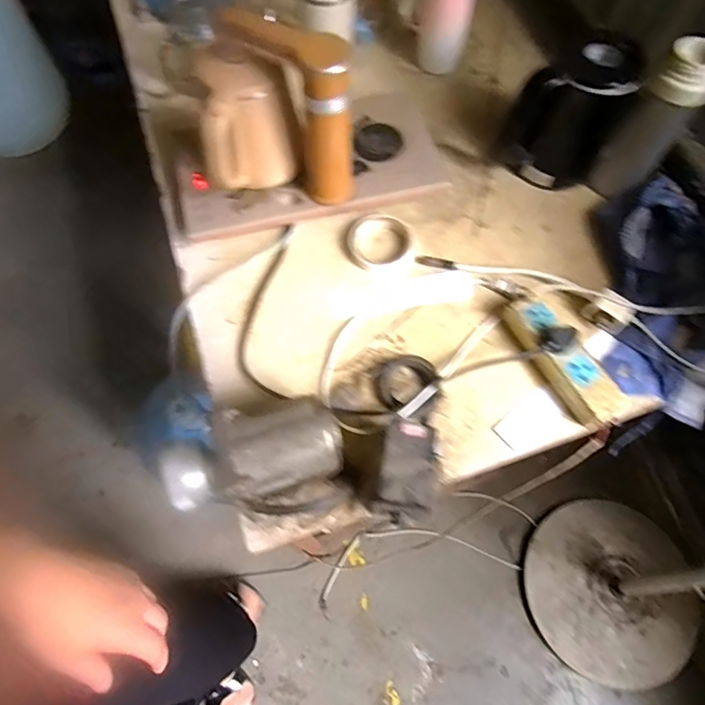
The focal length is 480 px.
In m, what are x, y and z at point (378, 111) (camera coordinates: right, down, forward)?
(0.039, -0.359, 0.719)

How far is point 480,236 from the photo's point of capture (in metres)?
0.697

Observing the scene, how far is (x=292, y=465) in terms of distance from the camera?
48.9cm

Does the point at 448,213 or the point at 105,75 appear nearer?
the point at 448,213

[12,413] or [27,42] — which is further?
[27,42]

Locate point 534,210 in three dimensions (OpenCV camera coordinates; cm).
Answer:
(26.7, -20.8, 70.9)

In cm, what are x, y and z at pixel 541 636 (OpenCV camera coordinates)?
(43.1, 65.0, 110.4)

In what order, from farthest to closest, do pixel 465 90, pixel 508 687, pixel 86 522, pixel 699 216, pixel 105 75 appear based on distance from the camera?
pixel 105 75 > pixel 86 522 > pixel 508 687 > pixel 465 90 > pixel 699 216

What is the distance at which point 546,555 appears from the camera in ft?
3.803

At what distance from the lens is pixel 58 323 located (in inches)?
56.39

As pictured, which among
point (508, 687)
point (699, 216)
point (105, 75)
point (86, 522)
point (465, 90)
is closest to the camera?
point (699, 216)

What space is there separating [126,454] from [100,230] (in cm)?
71.9

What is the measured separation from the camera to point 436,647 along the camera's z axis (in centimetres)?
110.2

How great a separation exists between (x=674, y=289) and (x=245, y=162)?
1.897 ft

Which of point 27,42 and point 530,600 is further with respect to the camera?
point 27,42

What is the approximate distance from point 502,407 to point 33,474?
1.253 m

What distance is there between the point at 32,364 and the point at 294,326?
3.711 feet

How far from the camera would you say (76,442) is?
1.321 metres

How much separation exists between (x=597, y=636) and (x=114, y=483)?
1.233 meters

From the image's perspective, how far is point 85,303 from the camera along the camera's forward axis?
4.749ft

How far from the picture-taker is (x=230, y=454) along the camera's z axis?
0.474m

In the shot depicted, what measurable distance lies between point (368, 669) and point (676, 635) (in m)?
0.690

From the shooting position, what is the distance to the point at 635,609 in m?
1.093
